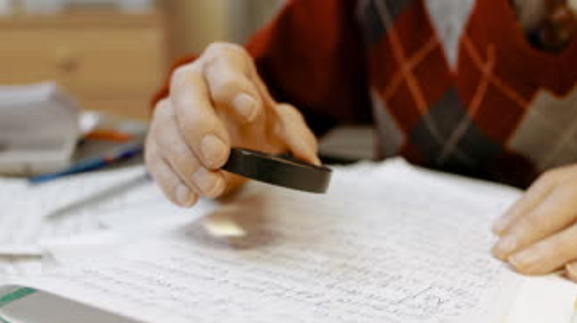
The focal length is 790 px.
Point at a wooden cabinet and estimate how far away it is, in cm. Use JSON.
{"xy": [76, 56], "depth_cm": 185.0}
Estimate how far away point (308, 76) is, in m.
0.737
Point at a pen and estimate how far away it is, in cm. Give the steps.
Pixel: (92, 162)
Edge pixels: (29, 182), (142, 146)
Size in the image = sqrt((142 - 29)**2 + (182 - 146)**2) = 119 px
Real size ~ 11.2 cm
Distance = focal length * real size / size in the image = 790 * 11.2 / 119 = 74.4 cm
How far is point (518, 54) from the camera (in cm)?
60.3
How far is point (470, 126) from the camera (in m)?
0.664
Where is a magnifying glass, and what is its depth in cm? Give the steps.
Pixel: (277, 171)
Edge pixels: (229, 158), (329, 182)
Size in the image = sqrt((329 - 229)**2 + (182 - 158)**2) = 103 px
Real size ~ 5.5 cm
Distance = focal length * real size / size in the image = 790 * 5.5 / 103 = 42.2 cm
